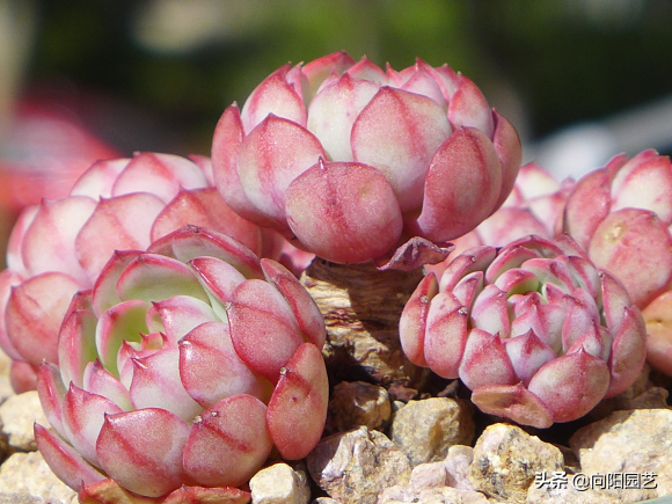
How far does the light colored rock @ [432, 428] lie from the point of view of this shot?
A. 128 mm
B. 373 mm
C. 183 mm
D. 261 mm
A

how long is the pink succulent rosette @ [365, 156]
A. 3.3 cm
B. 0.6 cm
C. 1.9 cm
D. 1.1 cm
A

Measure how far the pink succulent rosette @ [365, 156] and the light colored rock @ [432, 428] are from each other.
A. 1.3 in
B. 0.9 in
A

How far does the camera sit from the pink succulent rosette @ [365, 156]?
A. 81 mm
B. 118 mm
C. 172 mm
B

